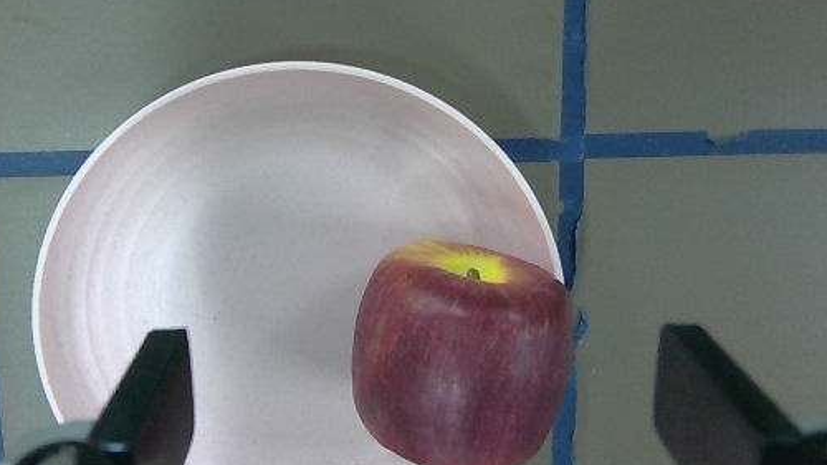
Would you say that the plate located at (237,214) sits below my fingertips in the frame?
no
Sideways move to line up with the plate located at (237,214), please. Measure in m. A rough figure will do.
left by 0.06 meters
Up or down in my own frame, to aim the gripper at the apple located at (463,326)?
down
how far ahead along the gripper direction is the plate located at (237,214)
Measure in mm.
142 millimeters
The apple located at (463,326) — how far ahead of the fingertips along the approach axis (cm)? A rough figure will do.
8 centimeters
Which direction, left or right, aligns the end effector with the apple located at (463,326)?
right
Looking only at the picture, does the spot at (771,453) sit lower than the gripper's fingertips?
yes
